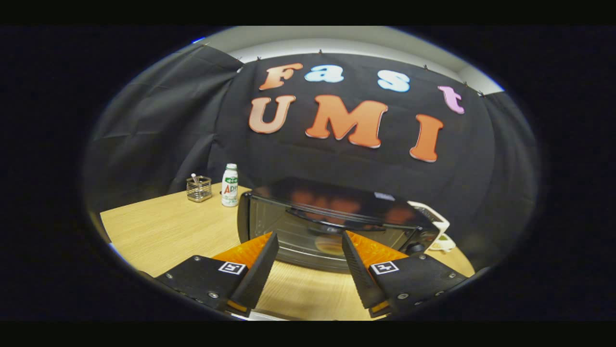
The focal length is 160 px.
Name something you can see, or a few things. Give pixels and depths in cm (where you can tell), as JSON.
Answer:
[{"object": "white bottle", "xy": [230, 185], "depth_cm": 54.2}, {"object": "toaster oven", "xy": [332, 224], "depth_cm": 23.1}, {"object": "small wire basket", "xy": [198, 188]}]

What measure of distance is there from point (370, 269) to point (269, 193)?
0.782 ft

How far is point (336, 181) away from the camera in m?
0.740

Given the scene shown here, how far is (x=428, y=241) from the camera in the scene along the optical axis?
0.683 ft

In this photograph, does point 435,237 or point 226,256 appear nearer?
point 226,256

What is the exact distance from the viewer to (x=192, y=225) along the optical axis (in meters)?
0.344

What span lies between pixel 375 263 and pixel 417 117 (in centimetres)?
76.7

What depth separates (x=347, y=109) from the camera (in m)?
0.654

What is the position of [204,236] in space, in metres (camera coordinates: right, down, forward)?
(-0.298, 0.190, 0.319)

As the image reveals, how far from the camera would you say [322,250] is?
262 millimetres

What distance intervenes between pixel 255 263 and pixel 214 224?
428 mm

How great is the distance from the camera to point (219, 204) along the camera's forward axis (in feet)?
1.805

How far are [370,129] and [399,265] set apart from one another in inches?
27.02

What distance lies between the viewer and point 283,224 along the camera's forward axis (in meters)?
0.257

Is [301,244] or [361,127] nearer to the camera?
[301,244]

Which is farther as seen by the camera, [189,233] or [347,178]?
[347,178]

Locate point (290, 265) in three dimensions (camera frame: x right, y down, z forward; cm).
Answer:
(-5.0, 23.5, 29.8)

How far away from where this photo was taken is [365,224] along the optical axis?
226mm
